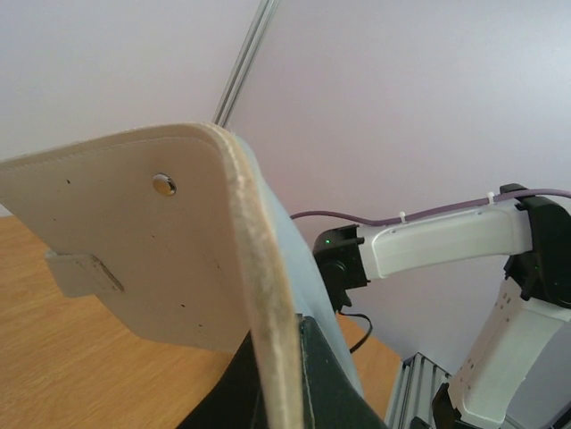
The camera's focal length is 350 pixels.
### Where along the depth axis is the spot at (148, 183), counting from the camera?
Depth: 119mm.

### the depth at the spot at (45, 193)?
The depth is 137mm.

### camera to the spot at (528, 181) distance pls
The camera is 666mm from the spot at (528, 181).

### Of the two, the spot at (321, 157) and the spot at (268, 327), which is closest to the camera?
The spot at (268, 327) is closest.

### The spot at (367, 306): more than 1700mm from the lens or not?
nope

### Looking at this photo, what's the depth of the spot at (376, 43)?
Around 742mm.

